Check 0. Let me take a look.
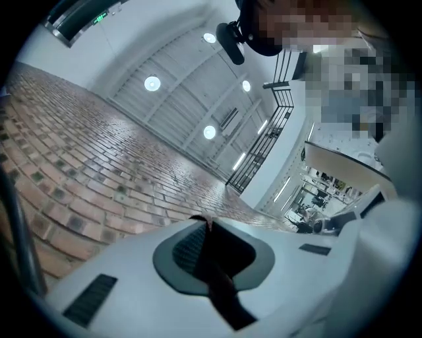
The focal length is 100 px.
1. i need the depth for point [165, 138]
3.69 m.
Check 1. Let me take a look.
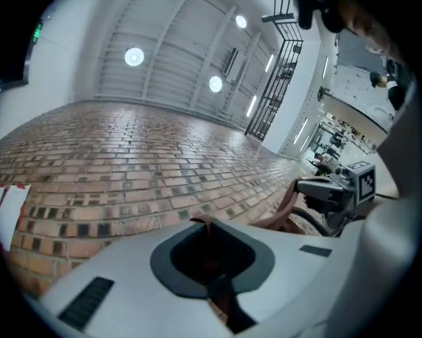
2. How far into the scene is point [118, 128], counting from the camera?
0.69 m.
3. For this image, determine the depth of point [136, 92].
2.38 m.
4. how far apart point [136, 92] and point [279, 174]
4.40 m.
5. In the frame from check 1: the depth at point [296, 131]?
3.07 m.
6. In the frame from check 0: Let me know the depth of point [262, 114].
5.67 m.
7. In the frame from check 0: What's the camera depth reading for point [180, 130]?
4.07 m.
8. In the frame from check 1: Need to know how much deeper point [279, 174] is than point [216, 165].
0.48 m.
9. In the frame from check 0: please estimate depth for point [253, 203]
2.81 m.
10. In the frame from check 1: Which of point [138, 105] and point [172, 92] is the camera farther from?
Point [172, 92].
